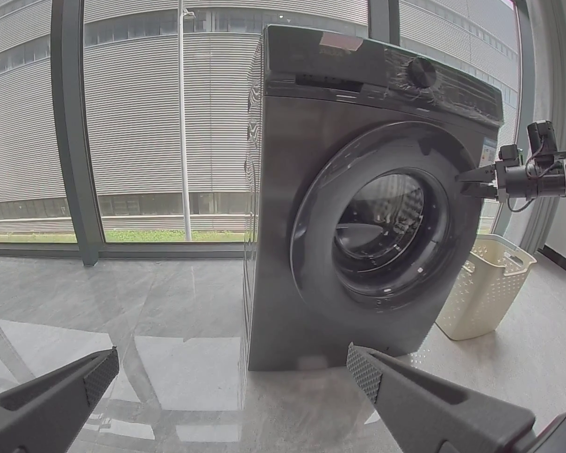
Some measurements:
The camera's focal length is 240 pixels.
1. I wonder if the surface at (119, 199) is further away from the camera than the machine @ (358, 198).
Options: No | Yes
Yes
2. The surface at (57, 362) or the surface at (382, 54): which one is farther away from the camera?
Options: the surface at (382, 54) | the surface at (57, 362)
the surface at (57, 362)
3. What is the depth value of the surface at (61, 97)?
Options: 0.675 meters | 0.342 meters
0.675 meters
4. Depth-wise, the surface at (163, 394) or the surface at (103, 96): which comes first?
Options: the surface at (103, 96) | the surface at (163, 394)
the surface at (163, 394)
5. What distance is the surface at (284, 312) from the camera at?
Options: 0.066 meters | 0.275 meters | 0.135 meters | 0.560 meters
0.560 meters
